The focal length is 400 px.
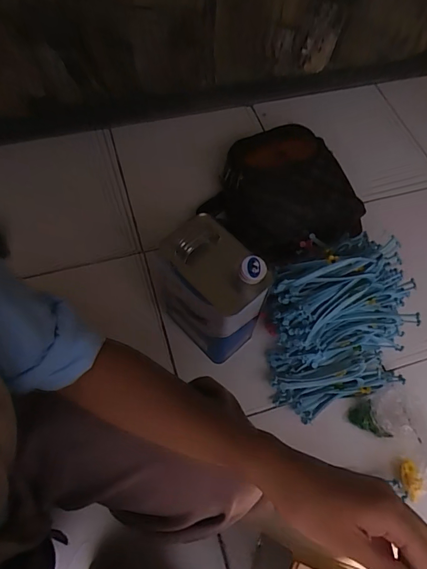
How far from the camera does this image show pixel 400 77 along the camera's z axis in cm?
113.0

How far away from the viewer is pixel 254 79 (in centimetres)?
103.0

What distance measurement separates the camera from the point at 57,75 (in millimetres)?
858

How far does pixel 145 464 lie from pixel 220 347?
404 mm

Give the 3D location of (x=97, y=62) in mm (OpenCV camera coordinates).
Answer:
(-250, -478, 856)

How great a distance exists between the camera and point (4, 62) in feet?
2.673

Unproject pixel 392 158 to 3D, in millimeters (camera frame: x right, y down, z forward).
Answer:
(445, -313, 987)

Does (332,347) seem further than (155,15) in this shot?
No

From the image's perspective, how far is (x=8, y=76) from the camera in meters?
0.840

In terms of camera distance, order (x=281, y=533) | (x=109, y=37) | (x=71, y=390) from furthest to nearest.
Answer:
(x=109, y=37) > (x=281, y=533) > (x=71, y=390)

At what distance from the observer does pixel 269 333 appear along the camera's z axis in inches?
31.19

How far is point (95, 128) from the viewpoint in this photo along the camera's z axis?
3.183 feet

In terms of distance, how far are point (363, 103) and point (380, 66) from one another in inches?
5.24

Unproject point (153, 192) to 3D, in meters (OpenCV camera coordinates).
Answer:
(-0.143, -0.219, 0.949)

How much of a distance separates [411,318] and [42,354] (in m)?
0.638

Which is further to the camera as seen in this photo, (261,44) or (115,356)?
(261,44)

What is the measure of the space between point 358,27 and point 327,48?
0.294ft

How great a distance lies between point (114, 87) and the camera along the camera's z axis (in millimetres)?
909

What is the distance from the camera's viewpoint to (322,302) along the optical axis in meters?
0.683

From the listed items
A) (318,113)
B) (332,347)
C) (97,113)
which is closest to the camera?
(332,347)

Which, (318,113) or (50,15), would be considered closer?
(50,15)

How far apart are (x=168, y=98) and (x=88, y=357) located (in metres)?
0.807

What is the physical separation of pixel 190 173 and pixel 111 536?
728mm
